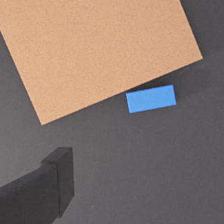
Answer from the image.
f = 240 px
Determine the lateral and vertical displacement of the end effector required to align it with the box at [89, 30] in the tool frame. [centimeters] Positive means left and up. (+8.1, +10.3)
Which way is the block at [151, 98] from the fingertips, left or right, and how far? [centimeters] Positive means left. -0.4
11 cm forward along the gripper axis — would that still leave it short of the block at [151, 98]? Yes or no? Yes
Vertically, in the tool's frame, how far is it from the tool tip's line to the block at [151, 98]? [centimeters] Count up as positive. +0.8
